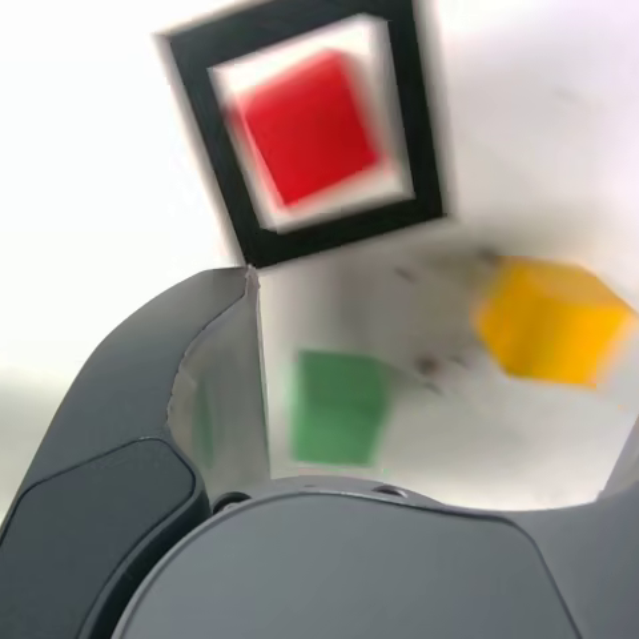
Query: depth of the green cube at pixel (340, 406)
Result: approx. 24.8 centimeters
Query: Give your best guess for how wide the green cube at pixel (340, 406) is.
Result: approx. 4.3 centimeters
Query: In this picture, how far from the camera is the yellow cube at pixel (549, 322)?
Result: approx. 20.5 centimeters
Query: Range to the red cube at pixel (309, 125)?
Result: approx. 17.2 centimeters
Query: Measure how far the red cube at pixel (309, 125) and the green cube at pixel (340, 406) are from each other.
Result: approx. 13.2 centimeters
